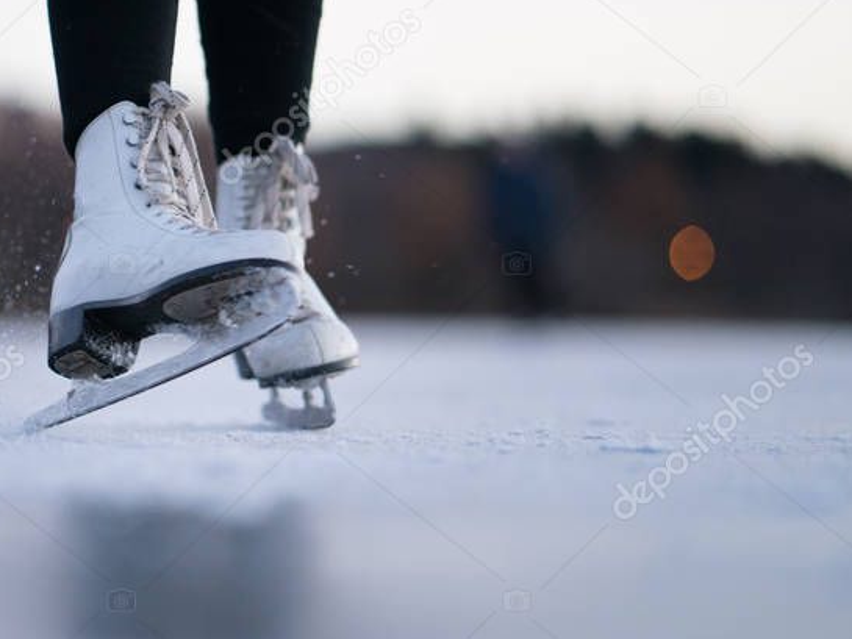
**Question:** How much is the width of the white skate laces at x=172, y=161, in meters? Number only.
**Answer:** 0.05

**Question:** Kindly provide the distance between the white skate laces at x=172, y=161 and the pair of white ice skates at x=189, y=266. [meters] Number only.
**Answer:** 0.18

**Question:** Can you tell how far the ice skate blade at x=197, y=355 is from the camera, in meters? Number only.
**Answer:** 1.97

